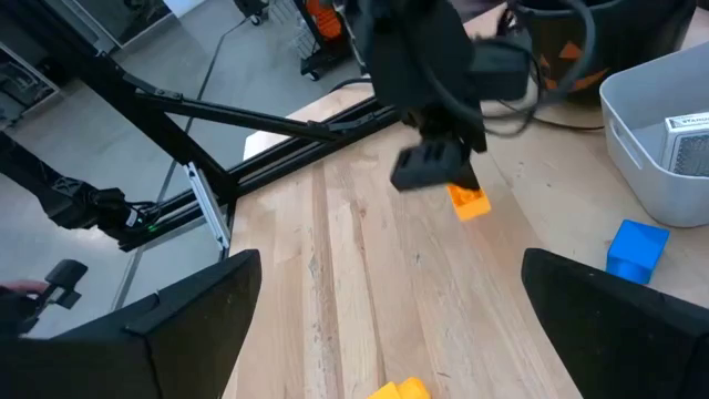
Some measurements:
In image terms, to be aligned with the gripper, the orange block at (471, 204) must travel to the left.
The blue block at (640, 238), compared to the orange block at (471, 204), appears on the right side in the image.
